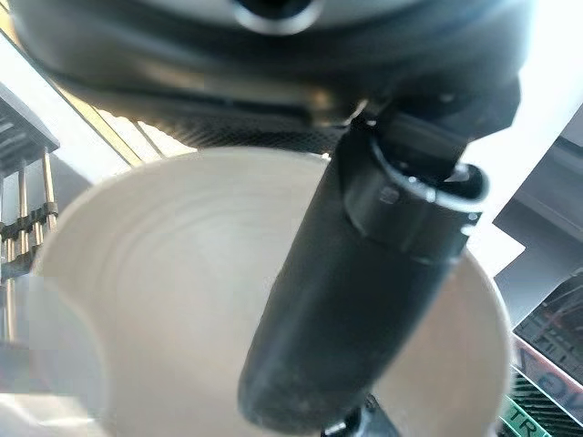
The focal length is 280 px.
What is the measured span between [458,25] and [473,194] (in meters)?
0.03

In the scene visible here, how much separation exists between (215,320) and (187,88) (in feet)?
0.32

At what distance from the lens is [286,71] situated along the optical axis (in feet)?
0.15

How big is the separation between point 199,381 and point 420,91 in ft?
0.43

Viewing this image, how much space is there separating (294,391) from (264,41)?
78mm

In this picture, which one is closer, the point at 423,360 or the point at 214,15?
the point at 214,15

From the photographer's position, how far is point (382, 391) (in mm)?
122

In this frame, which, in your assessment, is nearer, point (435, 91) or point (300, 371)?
point (435, 91)

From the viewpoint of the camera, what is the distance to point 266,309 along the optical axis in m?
0.07

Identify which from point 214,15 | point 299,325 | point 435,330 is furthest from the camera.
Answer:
point 435,330

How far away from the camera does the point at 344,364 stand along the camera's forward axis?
67 mm

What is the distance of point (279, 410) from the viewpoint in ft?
0.25

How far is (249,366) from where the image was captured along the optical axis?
0.08 m

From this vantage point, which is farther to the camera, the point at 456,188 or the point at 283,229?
the point at 283,229

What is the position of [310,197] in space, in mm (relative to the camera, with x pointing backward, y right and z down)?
(-99, 2, -12)

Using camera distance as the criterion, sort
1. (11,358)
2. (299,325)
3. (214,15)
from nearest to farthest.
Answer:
(214,15)
(299,325)
(11,358)

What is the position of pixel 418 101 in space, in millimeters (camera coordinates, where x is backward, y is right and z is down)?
(-50, 21, -23)

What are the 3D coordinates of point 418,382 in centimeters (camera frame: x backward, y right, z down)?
(-11.5, 4.7, 6.3)

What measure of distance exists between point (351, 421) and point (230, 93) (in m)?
0.10

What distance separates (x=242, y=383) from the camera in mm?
82

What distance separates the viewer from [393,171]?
0.05 metres

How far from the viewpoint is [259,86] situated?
0.156 ft

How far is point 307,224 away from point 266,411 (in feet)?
0.18
